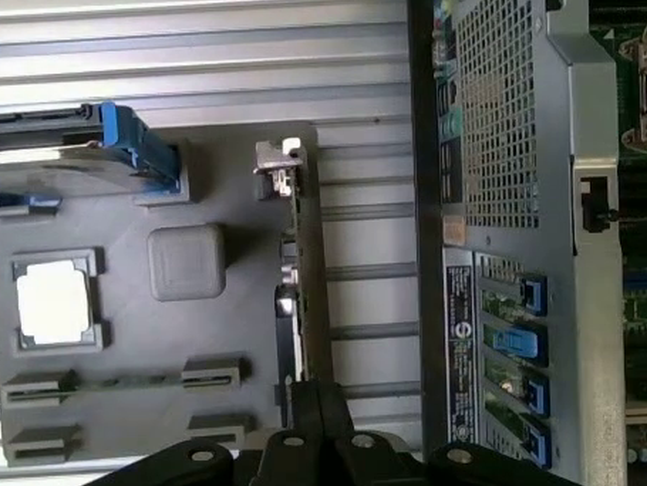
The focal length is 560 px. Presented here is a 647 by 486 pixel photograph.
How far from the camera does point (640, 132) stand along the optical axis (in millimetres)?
360

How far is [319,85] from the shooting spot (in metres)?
0.365

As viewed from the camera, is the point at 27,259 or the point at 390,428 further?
the point at 390,428

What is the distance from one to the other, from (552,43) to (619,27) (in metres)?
0.185

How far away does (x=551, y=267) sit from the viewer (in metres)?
0.224

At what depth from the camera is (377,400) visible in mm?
376

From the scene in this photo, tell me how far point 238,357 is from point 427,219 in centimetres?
14.9

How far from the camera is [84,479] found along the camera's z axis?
1.178ft

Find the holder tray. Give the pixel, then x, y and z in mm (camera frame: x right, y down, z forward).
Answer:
[127, 351], at (-126, 70, 351)

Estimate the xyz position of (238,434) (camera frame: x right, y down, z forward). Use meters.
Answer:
(-0.052, 0.116, 0.340)

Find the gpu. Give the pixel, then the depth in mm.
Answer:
(299, 293), 290 mm

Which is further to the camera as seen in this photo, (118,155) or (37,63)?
(37,63)

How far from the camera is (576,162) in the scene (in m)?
0.204

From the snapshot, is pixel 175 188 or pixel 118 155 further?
pixel 175 188

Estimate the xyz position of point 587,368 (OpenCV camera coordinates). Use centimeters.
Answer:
(9.3, 4.4, 20.7)

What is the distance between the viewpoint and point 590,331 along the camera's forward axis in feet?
0.677

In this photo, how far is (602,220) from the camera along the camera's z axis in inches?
8.11

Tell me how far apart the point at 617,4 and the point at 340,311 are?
0.847 ft

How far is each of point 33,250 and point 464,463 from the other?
0.322 metres
